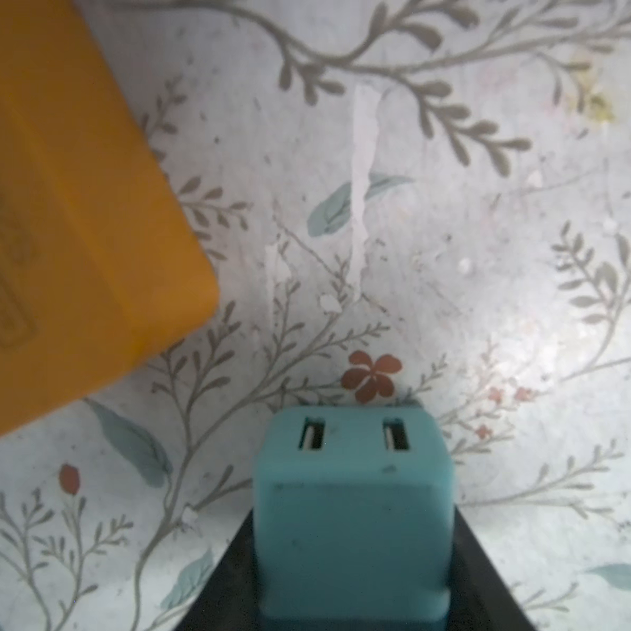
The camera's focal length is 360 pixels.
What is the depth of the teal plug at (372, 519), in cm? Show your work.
Real span ≈ 3.9 cm
Edges: (253, 519), (453, 519)
Span in pixels = 453 - 253 = 200 px
Distance = focal length * real span / span in pixels = 360 * 3.9 / 200 = 7.0 cm
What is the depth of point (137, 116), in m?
0.076
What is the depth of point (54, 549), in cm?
10.7
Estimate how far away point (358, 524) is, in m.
0.068
